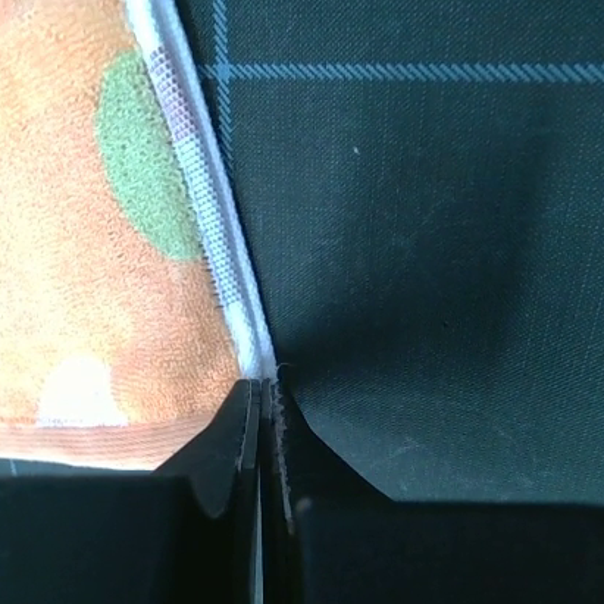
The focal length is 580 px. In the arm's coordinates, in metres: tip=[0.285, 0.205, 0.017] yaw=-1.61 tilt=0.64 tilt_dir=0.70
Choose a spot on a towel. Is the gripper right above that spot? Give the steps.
Towel: at (28, 285)
Going straight down, the gripper lands at: (273, 385)
Offset right in the image ~ -0.076 m
Offset up in the image ~ 0.020 m
Image right, in the arm's axes = (cos(yaw), sin(yaw)) = (cos(-1.61), sin(-1.61)) = (-0.039, -0.999)
Image up, in the arm's axes = (-sin(yaw), cos(yaw)) = (0.999, -0.039)
Move = offset right * image right + offset up * image up = -0.076 * (-0.039, -0.999) + 0.020 * (0.999, -0.039) = (0.023, 0.075) m
Target = tip + move = (0.285, 0.205) + (0.023, 0.075) = (0.308, 0.280) m
Distance to move = sqrt(0.023**2 + 0.075**2) = 0.078 m
Lined up (within 0.02 m)? 0.078 >= 0.02, so no
